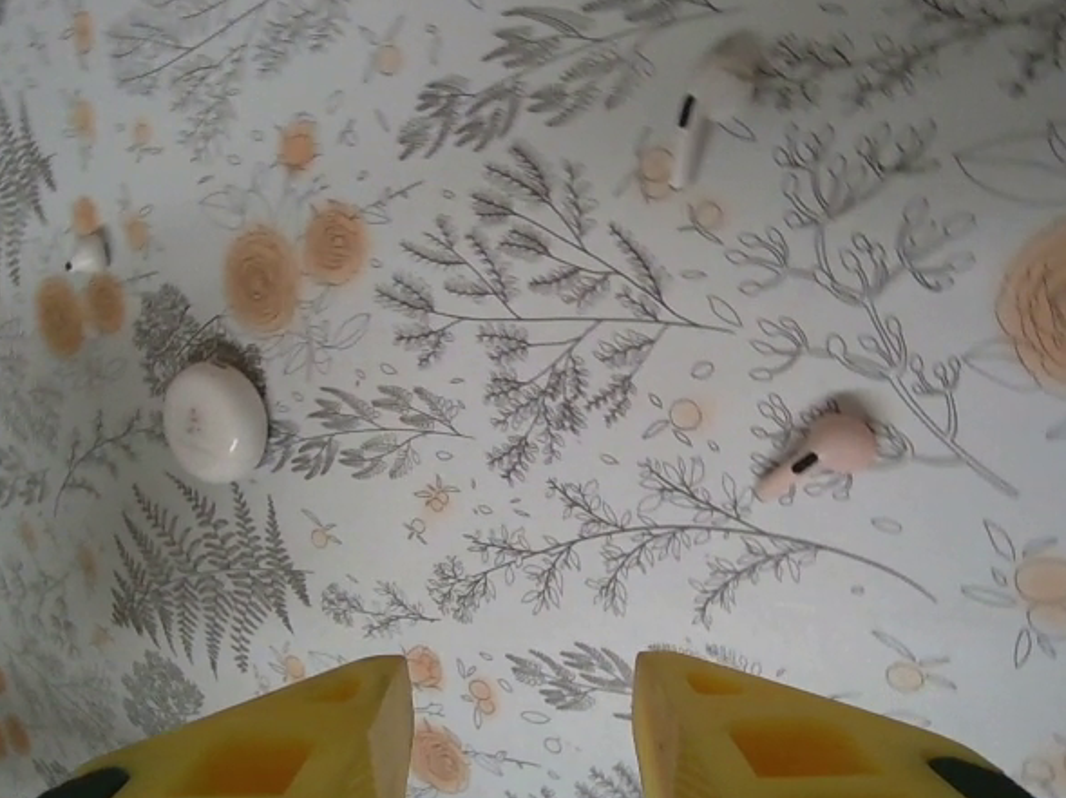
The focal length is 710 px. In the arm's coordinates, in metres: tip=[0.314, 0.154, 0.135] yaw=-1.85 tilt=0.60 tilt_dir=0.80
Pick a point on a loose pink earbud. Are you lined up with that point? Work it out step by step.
Loose pink earbud: at (820, 446)
Where the gripper would land if lowered vertically: (741, 477)
Offset right in the image ≈ 0.020 m
Offset up in the image ≈ 0.012 m
Image right, in the arm's axes = (cos(yaw), sin(yaw)) = (cos(-1.85), sin(-1.85)) = (-0.276, -0.961)
Image up, in the arm's axes = (-sin(yaw), cos(yaw)) = (0.961, -0.276)
Move = offset right * image right + offset up * image up = 0.020 * (-0.276, -0.961) + 0.012 * (0.961, -0.276) = (0.006, -0.023) m
New position = tip + move = (0.314, 0.154) + (0.006, -0.023) = (0.320, 0.131) m
Length of the move = sqrt(0.006^2 + (-0.023)^2) = 0.024 m
Lined up (within 0.02 m)? 0.024 >= 0.02, so no
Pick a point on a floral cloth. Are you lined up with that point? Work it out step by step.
Floral cloth: at (527, 344)
Where the gripper would land if lowered vertically: (741, 477)
Offset right in the image ≈ -0.067 m
Offset up in the image ≈ 0.036 m
Image right, in the arm's axes = (cos(yaw), sin(yaw)) = (cos(-1.85), sin(-1.85)) = (-0.276, -0.961)
Image up, in the arm's axes = (-sin(yaw), cos(yaw)) = (0.961, -0.276)
Move = offset right * image right + offset up * image up = -0.067 * (-0.276, -0.961) + 0.036 * (0.961, -0.276) = (0.053, 0.054) m
New position = tip + move = (0.314, 0.154) + (0.053, 0.054) = (0.367, 0.208) m
Length of the move = sqrt(0.053^2 + 0.054^2) = 0.076 m
Lined up (within 0.02 m)? 0.076 >= 0.02, so no
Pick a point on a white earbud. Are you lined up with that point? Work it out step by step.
White earbud: at (690, 129)
Where the gripper would land if lowered vertically: (741, 477)
Offset right in the image ≈ -0.013 m
Offset up in the image ≈ 0.092 m
Image right, in the arm's axes = (cos(yaw), sin(yaw)) = (cos(-1.85), sin(-1.85)) = (-0.276, -0.961)
Image up, in the arm's axes = (-sin(yaw), cos(yaw)) = (0.961, -0.276)
Move = offset right * image right + offset up * image up = -0.013 * (-0.276, -0.961) + 0.092 * (0.961, -0.276) = (0.092, -0.013) m
New position = tip + move = (0.314, 0.154) + (0.092, -0.013) = (0.406, 0.141) m
Length of the move = sqrt(0.092^2 + (-0.013)^2) = 0.093 m
Lined up (within 0.02 m)? 0.093 >= 0.02, so no
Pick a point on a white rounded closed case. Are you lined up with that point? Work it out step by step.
White rounded closed case: at (216, 422)
Where the gripper would land if lowered vertically: (741, 477)
Offset right in the image ≈ -0.194 m
Offset up in the image ≈ 0.004 m
Image right, in the arm's axes = (cos(yaw), sin(yaw)) = (cos(-1.85), sin(-1.85)) = (-0.276, -0.961)
Image up, in the arm's axes = (-sin(yaw), cos(yaw)) = (0.961, -0.276)
Move = offset right * image right + offset up * image up = -0.194 * (-0.276, -0.961) + 0.004 * (0.961, -0.276) = (0.057, 0.185) m
New position = tip + move = (0.314, 0.154) + (0.057, 0.185) = (0.371, 0.339) m
Length of the move = sqrt(0.057^2 + 0.185^2) = 0.194 m
Lined up (within 0.02 m)? 0.194 >= 0.02, so no
